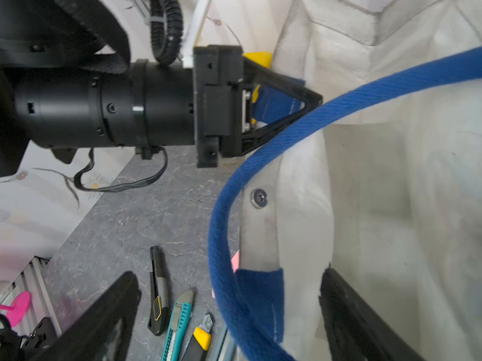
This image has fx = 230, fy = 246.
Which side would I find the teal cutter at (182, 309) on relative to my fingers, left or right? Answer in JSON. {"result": "left"}
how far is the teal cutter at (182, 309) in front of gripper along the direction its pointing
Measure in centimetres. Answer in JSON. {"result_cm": 18.2}
